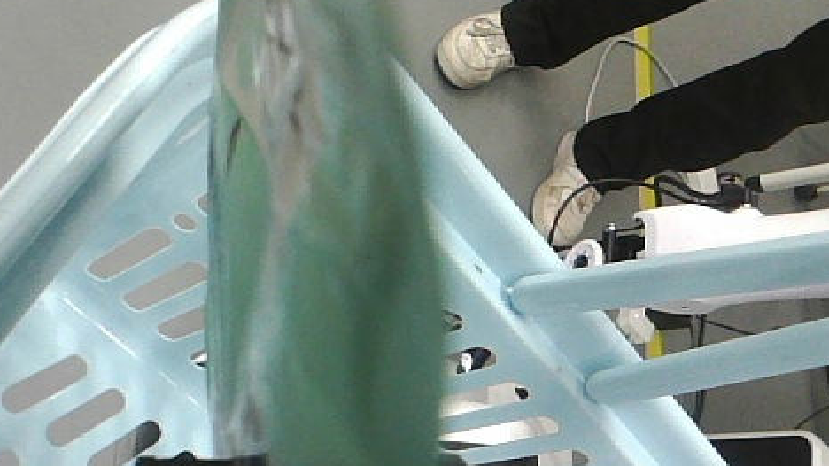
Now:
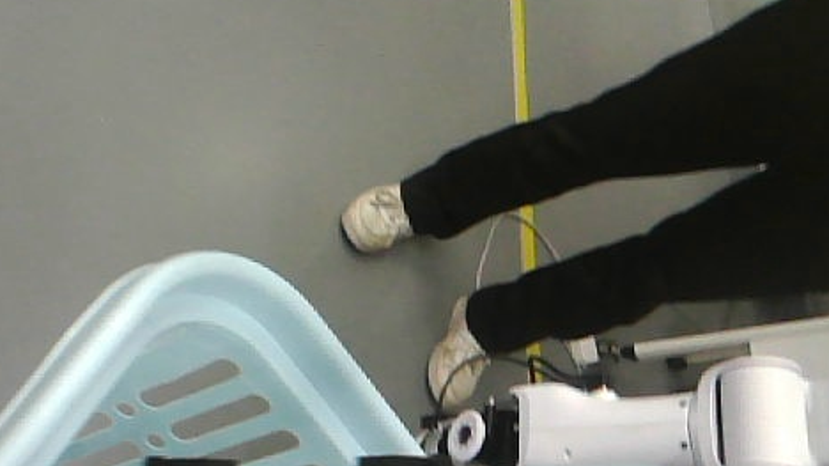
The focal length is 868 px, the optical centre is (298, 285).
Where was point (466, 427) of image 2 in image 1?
[582, 257]
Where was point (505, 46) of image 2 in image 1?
out of view
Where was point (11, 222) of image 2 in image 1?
[83, 70]
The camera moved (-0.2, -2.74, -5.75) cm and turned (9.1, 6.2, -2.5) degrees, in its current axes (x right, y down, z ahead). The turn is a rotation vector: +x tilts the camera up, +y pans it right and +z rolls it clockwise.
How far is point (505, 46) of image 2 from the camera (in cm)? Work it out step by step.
Match in image 1: out of view, so can't triangulate
Depth by eye ≈ 226.9 cm
